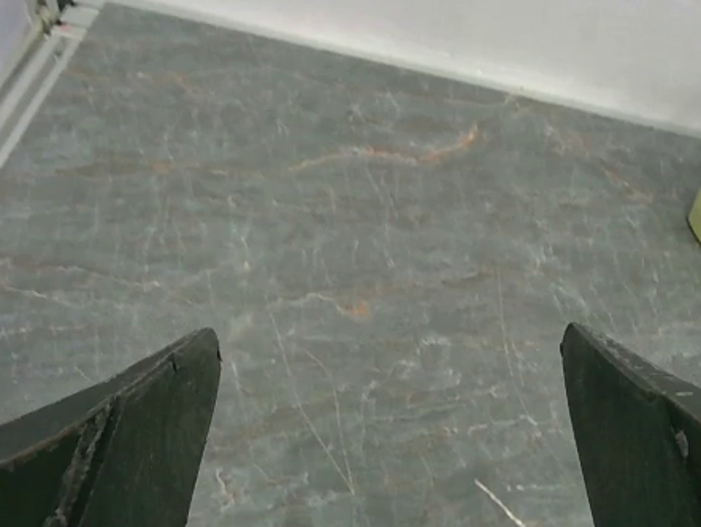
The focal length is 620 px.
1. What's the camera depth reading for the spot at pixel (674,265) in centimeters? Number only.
48.9
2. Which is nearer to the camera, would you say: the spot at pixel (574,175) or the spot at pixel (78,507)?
spot at pixel (78,507)
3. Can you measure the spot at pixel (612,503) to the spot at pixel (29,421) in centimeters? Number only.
10.0
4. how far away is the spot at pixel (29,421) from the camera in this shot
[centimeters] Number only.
9.5
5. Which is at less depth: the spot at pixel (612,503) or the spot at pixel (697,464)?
spot at pixel (697,464)
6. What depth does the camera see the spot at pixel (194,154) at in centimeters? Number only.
48.2
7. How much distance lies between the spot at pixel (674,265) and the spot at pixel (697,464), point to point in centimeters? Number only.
46.4
